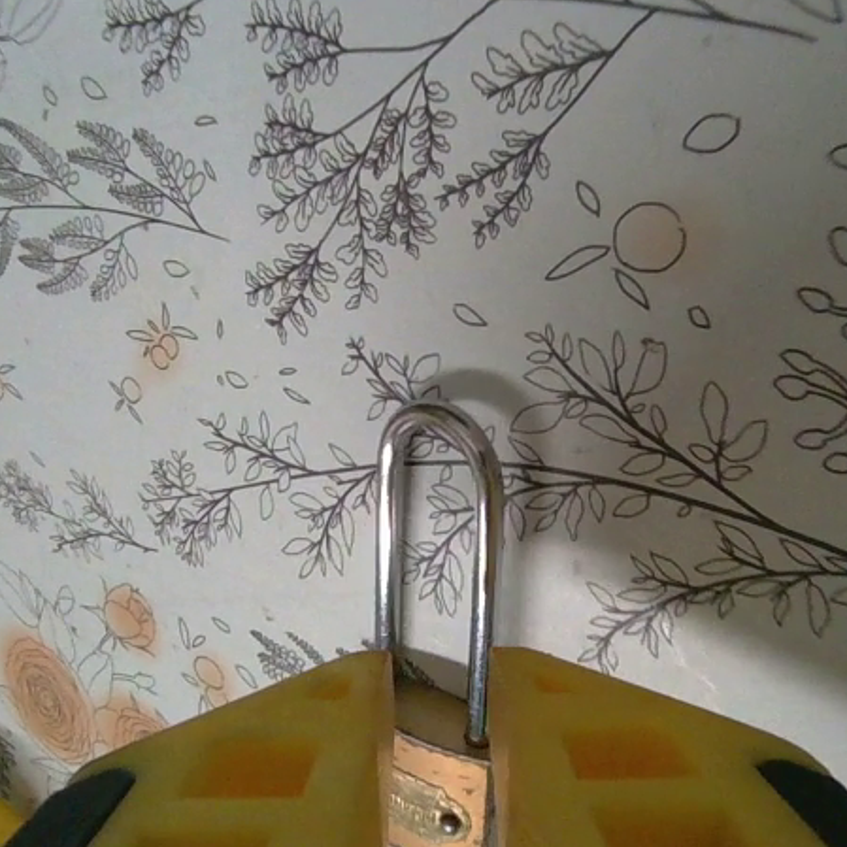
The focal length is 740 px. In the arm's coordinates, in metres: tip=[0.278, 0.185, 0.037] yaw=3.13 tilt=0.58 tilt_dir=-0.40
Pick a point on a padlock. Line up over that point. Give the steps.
Padlock: pixel (440, 800)
Going straight down, the gripper lands at: (525, 598)
Gap right in the picture ≈ -0.010 m
Gap up in the picture ≈ -0.033 m
Picture right, in the arm's axes = (cos(yaw), sin(yaw)) = (cos(3.13), sin(3.13)) = (-1.000, 0.012)
Picture up, in the arm's axes = (-sin(yaw), cos(yaw)) = (-0.012, -1.000)
Move = gap right × picture right + gap up × picture up = -0.010 × (-1.000, 0.012) + (-0.033) × (-0.012, -1.000) = (0.010, 0.033) m
Goal = tip + move = (0.278, 0.185) + (0.010, 0.033) = (0.288, 0.218) m
Length of the move = √(0.010² + 0.033²) = 0.034 m
Already lined up (within 0.02 m)? 0.034 ≥ 0.02, so no
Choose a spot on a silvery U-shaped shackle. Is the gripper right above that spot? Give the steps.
Silvery U-shaped shackle: pixel (446, 419)
Going straight down, the gripper lands at: (525, 598)
Gap right in the picture ≈ -0.011 m
Gap up in the picture ≈ 0.029 m
Picture right, in the arm's axes = (cos(yaw), sin(yaw)) = (cos(3.13), sin(3.13)) = (-1.000, 0.012)
Picture up, in the arm's axes = (-sin(yaw), cos(yaw)) = (-0.012, -1.000)
Move = gap right × picture right + gap up × picture up = -0.011 × (-1.000, 0.012) + 0.029 × (-0.012, -1.000) = (0.011, -0.029) m
Goal = tip + move = (0.278, 0.185) + (0.011, -0.029) = (0.289, 0.156) m
Length of the move = √(0.011² + (-0.029)²) = 0.031 m
Lined up (within 0.02 m)? 0.031 ≥ 0.02, so no
